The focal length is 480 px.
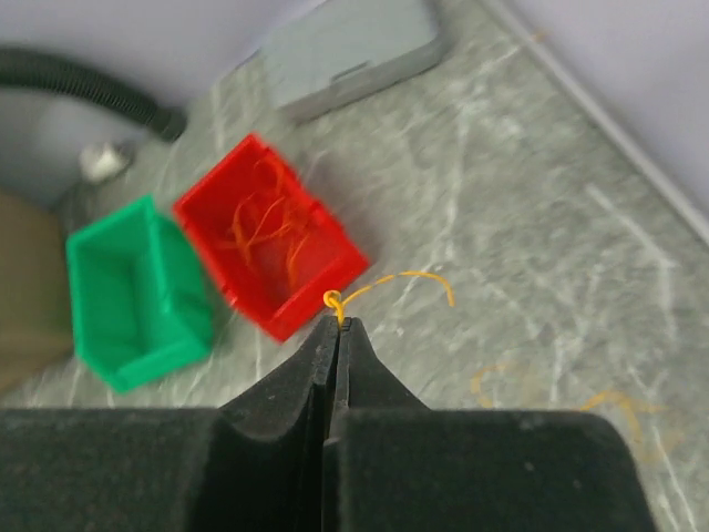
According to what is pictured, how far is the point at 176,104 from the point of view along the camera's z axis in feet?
2.16

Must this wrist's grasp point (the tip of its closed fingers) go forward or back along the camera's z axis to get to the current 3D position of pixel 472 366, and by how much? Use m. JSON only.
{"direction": "forward", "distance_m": 0.282}

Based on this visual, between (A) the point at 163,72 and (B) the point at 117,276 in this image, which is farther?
(A) the point at 163,72

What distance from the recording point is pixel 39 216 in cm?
63.2

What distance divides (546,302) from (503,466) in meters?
0.43

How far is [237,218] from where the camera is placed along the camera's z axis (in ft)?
1.60

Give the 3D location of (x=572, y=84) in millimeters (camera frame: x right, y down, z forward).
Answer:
(219, -182, 478)

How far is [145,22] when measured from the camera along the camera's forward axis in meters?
0.56

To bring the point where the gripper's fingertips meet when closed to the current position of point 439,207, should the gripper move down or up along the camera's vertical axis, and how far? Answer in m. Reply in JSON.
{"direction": "up", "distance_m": 0.077}

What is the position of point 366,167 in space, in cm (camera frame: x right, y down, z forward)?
(1.3, -10.8, 52.9)

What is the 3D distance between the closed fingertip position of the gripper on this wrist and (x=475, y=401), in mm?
311

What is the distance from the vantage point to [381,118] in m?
0.54

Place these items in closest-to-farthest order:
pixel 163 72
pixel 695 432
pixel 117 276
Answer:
1. pixel 695 432
2. pixel 117 276
3. pixel 163 72

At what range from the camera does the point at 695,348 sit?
0.38 metres

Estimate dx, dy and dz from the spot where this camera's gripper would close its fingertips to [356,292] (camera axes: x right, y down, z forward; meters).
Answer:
(0.006, 0.008, 0.341)

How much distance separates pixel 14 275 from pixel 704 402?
0.68m

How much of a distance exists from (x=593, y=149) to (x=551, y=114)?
0.182 ft

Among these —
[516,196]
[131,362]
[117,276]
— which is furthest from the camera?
[117,276]

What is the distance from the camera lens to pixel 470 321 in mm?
443

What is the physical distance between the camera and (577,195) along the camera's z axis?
443mm

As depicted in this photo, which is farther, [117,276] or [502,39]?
[117,276]

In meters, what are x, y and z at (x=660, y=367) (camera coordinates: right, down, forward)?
(0.246, 0.081, 0.382)

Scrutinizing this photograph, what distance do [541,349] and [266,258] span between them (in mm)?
286

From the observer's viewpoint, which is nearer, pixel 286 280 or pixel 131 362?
pixel 286 280

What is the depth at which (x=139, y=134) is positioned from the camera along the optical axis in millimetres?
665

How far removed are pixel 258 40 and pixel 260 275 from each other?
1.109 feet

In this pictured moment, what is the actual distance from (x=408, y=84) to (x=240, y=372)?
0.37 metres
